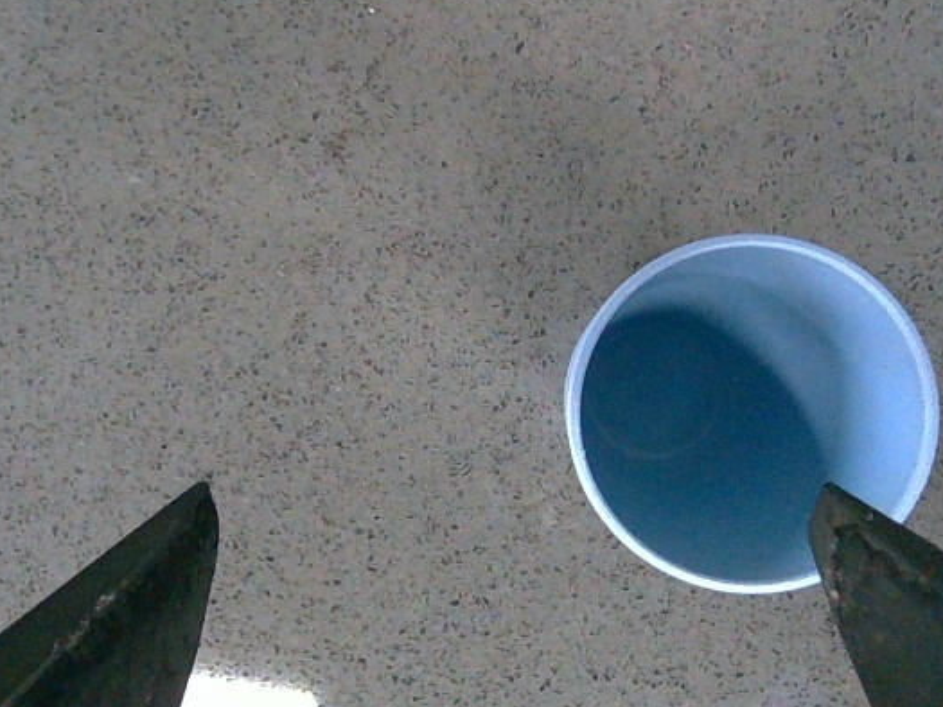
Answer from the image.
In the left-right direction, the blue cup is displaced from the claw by 4 inches to the right.
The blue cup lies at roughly 10 inches from the camera.
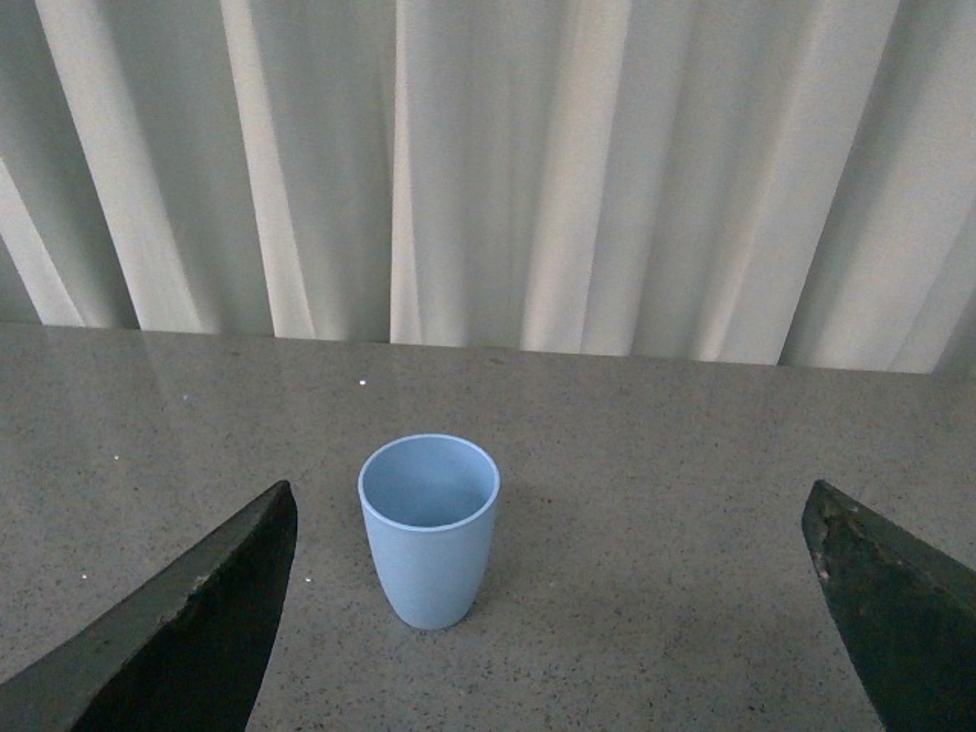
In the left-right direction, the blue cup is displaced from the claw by 2 inches to the left.
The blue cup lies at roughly 16 inches from the camera.
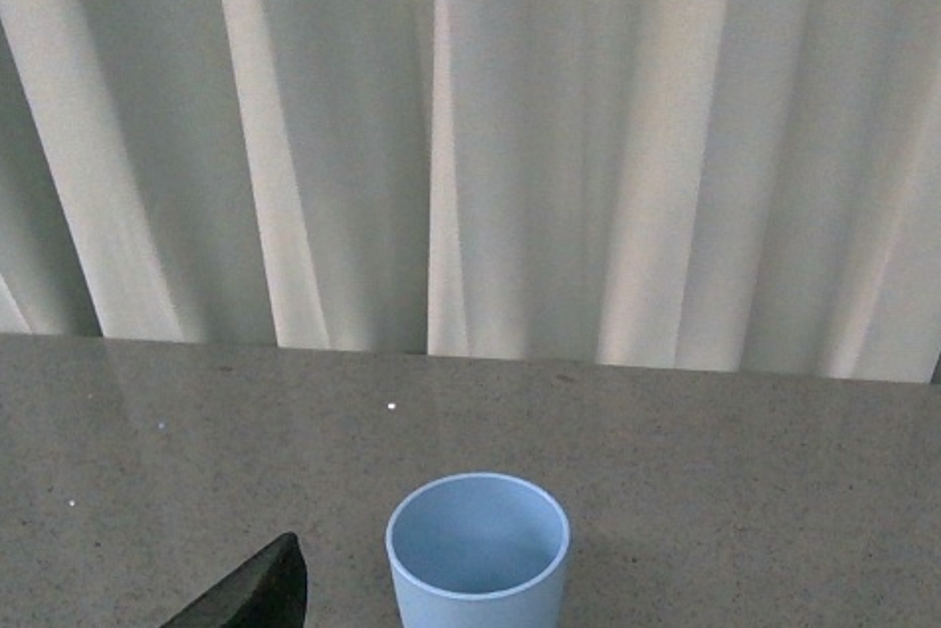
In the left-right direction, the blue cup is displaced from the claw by 2 inches to the left.
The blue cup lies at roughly 16 inches from the camera.
